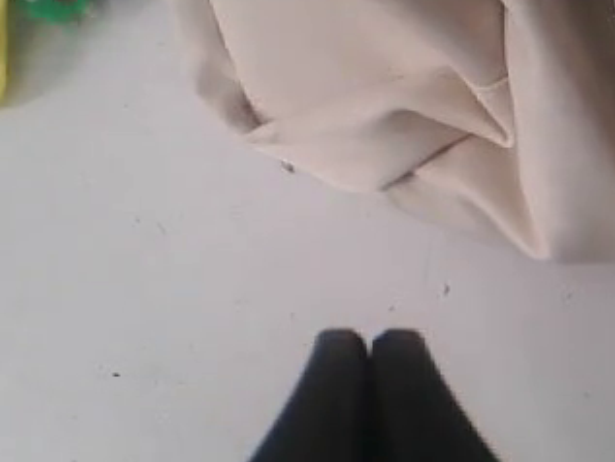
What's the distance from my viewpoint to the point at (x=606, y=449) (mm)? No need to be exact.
Roughly 250 millimetres.
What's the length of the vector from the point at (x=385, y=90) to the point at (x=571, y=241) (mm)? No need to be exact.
About 58 millimetres apart.
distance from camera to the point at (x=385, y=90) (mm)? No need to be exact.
Looks like 235 millimetres.
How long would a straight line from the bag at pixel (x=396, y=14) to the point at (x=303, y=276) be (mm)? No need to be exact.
About 95 millimetres, straight-line.
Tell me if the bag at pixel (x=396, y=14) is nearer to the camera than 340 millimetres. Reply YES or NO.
YES
